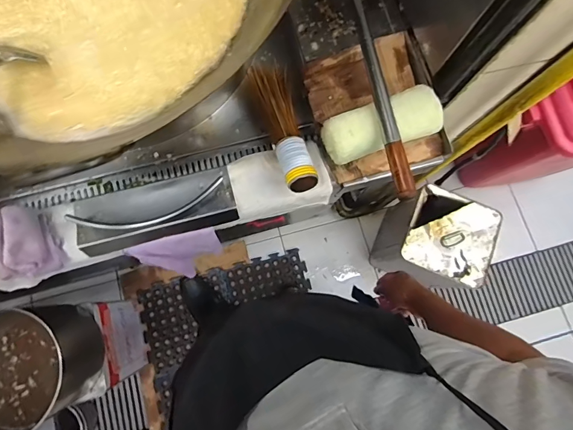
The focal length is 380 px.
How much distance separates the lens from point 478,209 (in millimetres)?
1105

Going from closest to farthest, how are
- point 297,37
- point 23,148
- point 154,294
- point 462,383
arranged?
1. point 462,383
2. point 23,148
3. point 297,37
4. point 154,294

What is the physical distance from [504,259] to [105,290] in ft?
4.887

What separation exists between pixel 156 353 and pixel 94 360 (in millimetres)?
348

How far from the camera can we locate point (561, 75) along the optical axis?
0.511 m

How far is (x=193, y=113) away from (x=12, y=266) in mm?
387

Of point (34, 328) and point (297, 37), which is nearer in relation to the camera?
point (297, 37)

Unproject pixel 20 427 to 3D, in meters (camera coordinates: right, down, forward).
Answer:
(-0.571, 0.452, 0.827)

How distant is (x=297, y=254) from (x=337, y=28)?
2.834 feet

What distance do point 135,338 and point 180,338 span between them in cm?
15.7

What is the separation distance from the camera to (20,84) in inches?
20.60

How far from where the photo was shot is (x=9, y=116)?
1.661 ft

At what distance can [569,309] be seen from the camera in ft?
4.665

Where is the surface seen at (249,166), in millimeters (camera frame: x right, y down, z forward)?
(-63, -84, 640)

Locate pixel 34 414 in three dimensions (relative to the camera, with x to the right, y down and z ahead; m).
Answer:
(-0.555, 0.437, 0.850)

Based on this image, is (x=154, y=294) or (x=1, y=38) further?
(x=154, y=294)

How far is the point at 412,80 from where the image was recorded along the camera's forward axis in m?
0.669

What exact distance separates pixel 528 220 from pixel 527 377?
1.443 m

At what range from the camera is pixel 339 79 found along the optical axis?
67.8cm

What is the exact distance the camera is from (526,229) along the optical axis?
1487 mm

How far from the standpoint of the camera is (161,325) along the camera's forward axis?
52.99 inches

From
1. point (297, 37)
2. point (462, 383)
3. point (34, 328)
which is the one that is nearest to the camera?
point (462, 383)

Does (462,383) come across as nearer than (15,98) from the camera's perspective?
Yes
